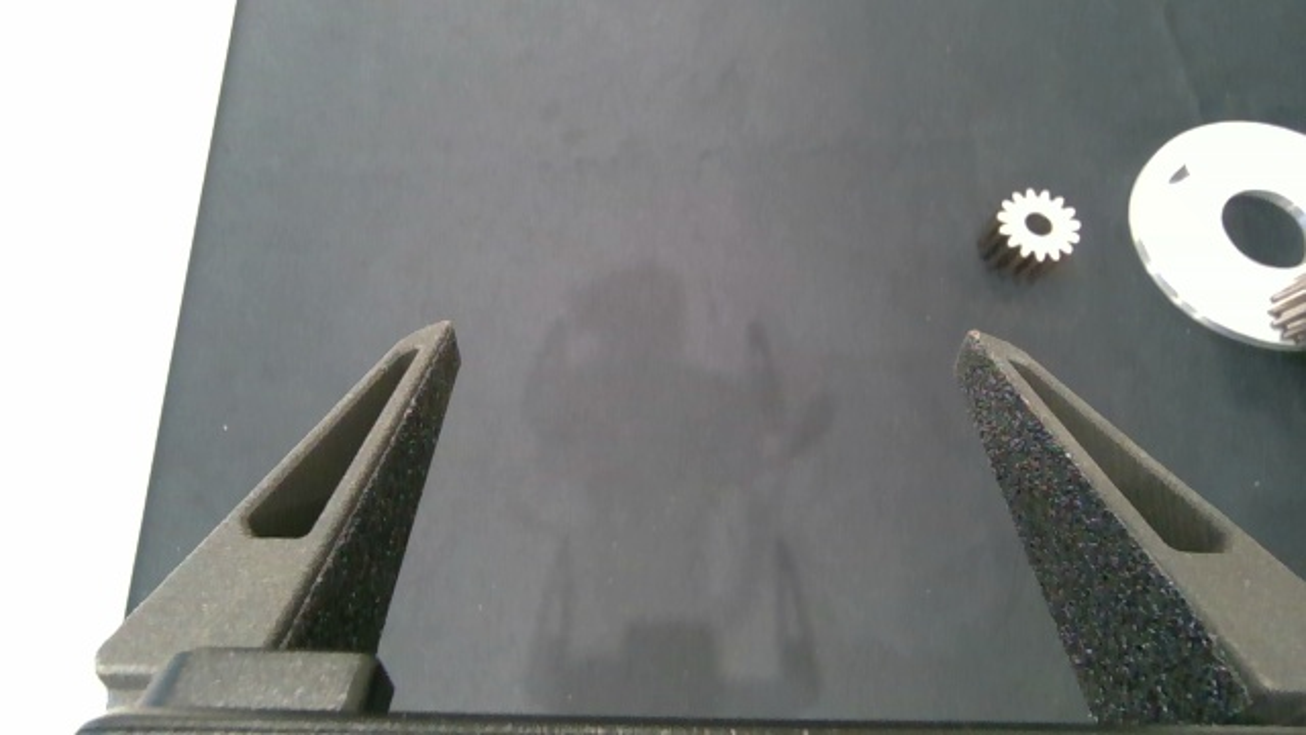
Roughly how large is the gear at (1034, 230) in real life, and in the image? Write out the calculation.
True size ≈ 4.3 cm
Edge pixels: (1013, 270), (1052, 199)
Size in the image = sqrt((1052 - 1013)^2 + (270 - 199)^2) = 81 px
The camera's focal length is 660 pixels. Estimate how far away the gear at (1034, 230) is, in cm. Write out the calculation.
Depth = focal length * true size / size in the image = 660 * 4.3 / 81 = 35.0 cm
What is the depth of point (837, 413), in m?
0.344
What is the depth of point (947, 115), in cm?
40.2
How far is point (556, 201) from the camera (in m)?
0.386
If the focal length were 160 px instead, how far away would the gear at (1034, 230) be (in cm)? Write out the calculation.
Depth = focal length * true size / size in the image = 160 * 4.3 / 81 = 8.5 cm
